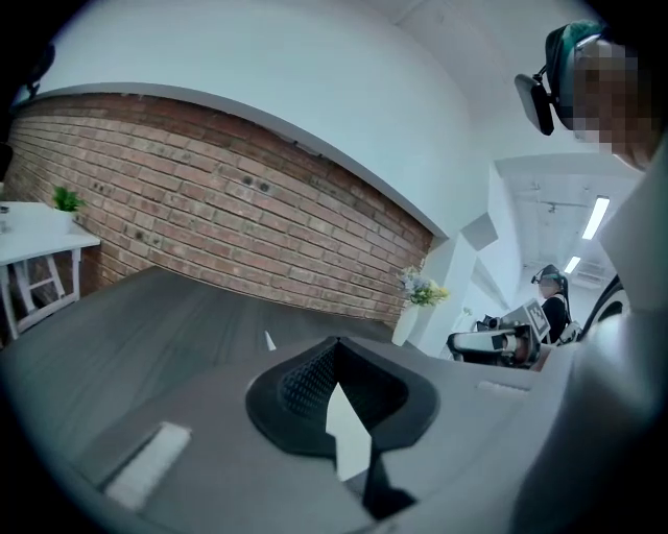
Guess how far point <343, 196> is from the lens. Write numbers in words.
twenty-seven inches
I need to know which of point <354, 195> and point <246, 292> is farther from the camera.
point <354, 195>
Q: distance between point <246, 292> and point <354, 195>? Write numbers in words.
twenty-five inches
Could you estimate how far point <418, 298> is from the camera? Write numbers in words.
twenty-four inches
